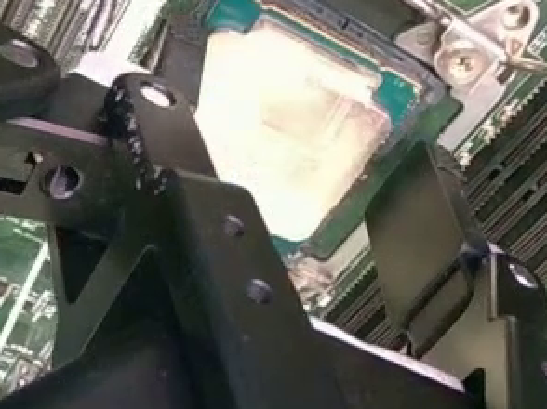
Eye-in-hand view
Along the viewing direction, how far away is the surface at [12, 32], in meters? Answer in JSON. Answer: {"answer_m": 0.105}
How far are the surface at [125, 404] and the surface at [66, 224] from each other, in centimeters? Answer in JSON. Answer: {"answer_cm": 4.4}
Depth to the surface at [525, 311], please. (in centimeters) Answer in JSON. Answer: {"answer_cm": 11.4}
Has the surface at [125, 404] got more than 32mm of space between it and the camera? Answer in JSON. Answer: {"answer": true}
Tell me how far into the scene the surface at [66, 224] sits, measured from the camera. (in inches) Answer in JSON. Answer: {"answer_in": 4.1}
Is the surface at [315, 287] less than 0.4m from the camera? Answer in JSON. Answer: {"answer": true}
